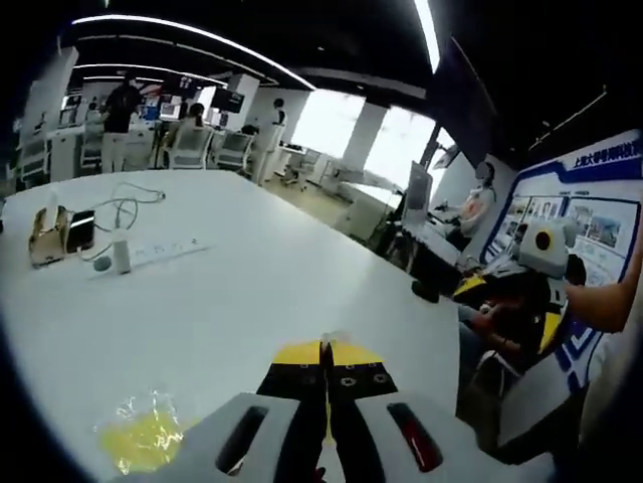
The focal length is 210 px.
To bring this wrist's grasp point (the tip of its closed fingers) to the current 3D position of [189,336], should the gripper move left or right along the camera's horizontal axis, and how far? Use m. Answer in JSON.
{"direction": "left", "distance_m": 0.176}

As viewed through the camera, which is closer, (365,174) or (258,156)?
(258,156)

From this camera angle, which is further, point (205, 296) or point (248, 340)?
point (205, 296)

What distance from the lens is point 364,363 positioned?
82 millimetres

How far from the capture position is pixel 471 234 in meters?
1.877

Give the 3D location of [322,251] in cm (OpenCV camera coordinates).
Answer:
(-1.1, 2.6, 58.5)

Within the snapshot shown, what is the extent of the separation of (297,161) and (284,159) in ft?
1.019

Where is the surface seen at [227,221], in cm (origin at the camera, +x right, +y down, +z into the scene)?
(-26.4, -5.3, 52.5)

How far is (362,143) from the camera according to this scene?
4.510m

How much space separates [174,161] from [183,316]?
2.390m

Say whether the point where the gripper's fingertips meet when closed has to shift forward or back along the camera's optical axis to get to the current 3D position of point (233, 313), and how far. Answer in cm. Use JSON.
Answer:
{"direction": "forward", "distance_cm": 16.3}

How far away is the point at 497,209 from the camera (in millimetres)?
3270

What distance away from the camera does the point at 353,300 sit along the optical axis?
0.436 meters

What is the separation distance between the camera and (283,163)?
4.443 meters

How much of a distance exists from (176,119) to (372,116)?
4071mm

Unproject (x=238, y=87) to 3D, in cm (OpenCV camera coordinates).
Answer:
(-257.8, -455.5, 465.6)

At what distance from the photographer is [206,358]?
20.2 cm

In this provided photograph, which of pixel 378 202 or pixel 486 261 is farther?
pixel 486 261

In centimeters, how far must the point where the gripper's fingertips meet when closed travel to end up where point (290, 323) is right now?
21.5

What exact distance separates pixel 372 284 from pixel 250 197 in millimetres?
535

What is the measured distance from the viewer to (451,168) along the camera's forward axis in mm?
3588

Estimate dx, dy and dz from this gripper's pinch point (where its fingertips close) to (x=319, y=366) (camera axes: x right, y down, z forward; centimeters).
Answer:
(0.0, 0.5, -4.1)

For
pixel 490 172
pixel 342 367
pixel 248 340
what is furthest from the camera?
pixel 490 172

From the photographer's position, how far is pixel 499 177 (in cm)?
314.4

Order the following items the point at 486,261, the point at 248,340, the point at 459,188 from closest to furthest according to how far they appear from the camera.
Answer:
the point at 248,340 < the point at 486,261 < the point at 459,188

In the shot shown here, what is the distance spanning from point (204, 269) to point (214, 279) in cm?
3.3

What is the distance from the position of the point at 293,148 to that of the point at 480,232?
457.9cm
